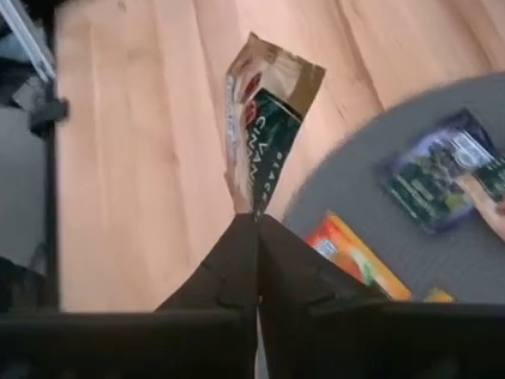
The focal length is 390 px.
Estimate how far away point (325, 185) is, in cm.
30.5
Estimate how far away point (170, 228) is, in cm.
35.3
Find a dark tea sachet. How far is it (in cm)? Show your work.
Pixel: (452, 150)
Edge pixels: (420, 137), (471, 210)
Size in pixels = sqrt((471 - 420)^2 + (210 - 137)^2) = 89 px
Physical size: about 6.0 cm
Depth = focal length * physical size / size in pixels = 390 * 6.0 / 89 = 26.3 cm
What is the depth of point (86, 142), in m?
0.429
